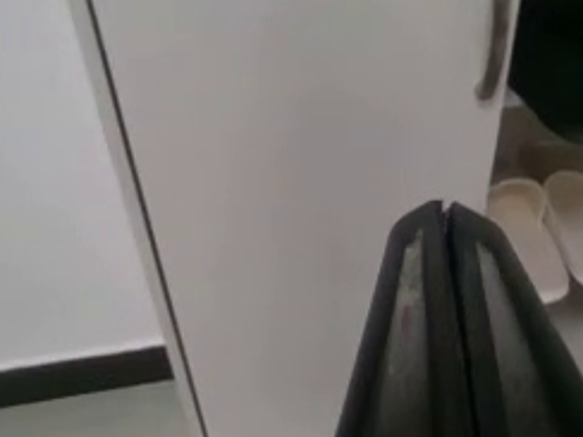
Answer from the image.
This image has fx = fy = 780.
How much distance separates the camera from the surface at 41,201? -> 99.4 cm
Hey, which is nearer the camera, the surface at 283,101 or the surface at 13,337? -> the surface at 283,101
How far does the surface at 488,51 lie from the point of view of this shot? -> 55.1 cm
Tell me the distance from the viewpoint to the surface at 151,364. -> 121.6 cm
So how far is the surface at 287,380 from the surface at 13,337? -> 53.3 cm
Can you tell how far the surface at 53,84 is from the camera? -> 88.8 cm
